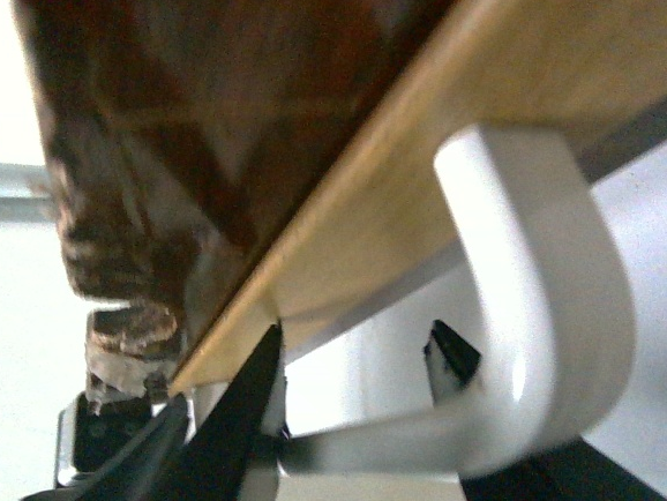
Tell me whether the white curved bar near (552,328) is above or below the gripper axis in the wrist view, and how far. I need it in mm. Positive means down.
-33
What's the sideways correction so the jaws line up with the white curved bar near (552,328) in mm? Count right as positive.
+22
